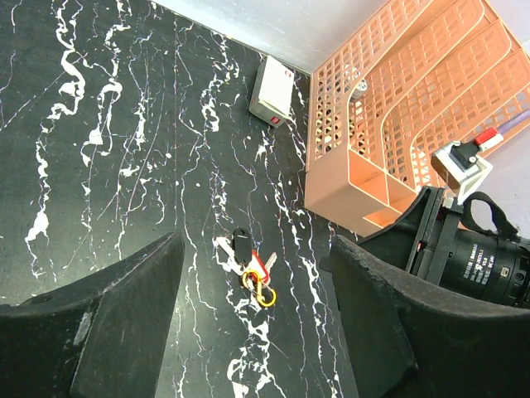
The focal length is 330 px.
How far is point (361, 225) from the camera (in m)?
0.52
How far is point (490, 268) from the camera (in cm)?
25.6
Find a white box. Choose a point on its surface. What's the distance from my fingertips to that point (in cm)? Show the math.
Where the fingertips would meet: at (255, 242), depth ≈ 14.9 cm
White box: at (275, 80), depth ≈ 51.2 cm
Ahead = object depth - fingertip depth = 51.2 - 14.9 = 36.3 cm
Right of the fingertips ≈ 2.8 cm
Down from the fingertips ≈ -20.9 cm
Total distance = √(ahead² + right² + down²) = √(36.3² + 2.8² + (-20.9)²) = 42.0 cm
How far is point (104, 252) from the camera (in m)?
0.30
